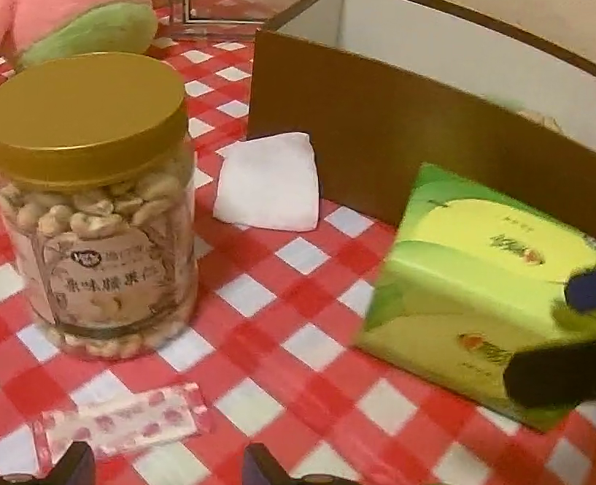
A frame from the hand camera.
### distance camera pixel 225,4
roughly 60.2 cm

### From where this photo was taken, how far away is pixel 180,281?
roughly 28.0 cm

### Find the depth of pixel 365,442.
roughly 27.0 cm

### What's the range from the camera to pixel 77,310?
roughly 24.9 cm

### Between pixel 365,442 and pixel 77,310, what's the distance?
roughly 16.2 cm

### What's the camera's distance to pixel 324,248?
roughly 37.4 cm

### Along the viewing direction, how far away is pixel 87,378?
roughly 26.8 cm

